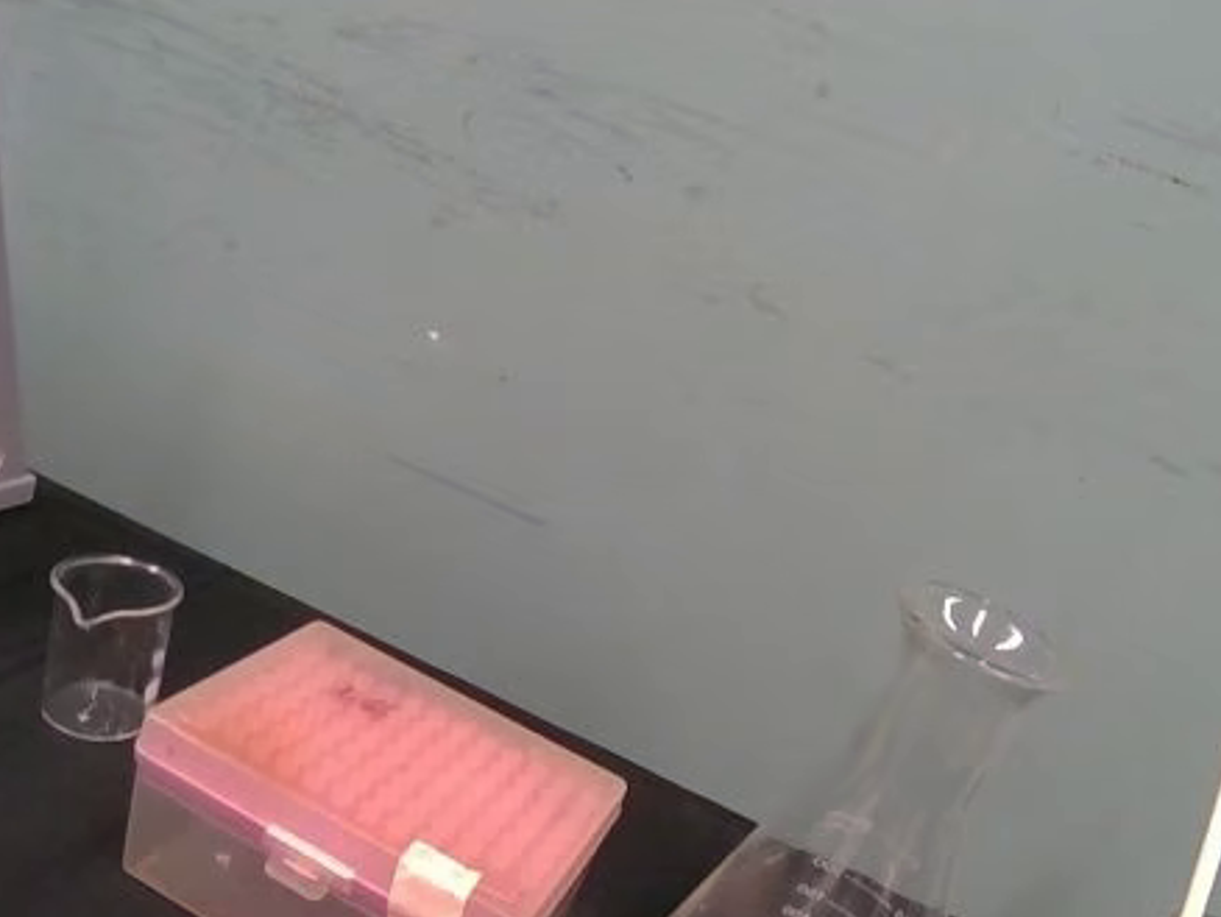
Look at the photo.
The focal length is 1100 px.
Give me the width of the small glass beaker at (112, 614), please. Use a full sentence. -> To fit around the small glass beaker at (112, 614), the fingers should spread 1.3 in.
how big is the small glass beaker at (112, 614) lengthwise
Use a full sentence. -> From one end to the other, the small glass beaker at (112, 614) is roughly 2.3 in.
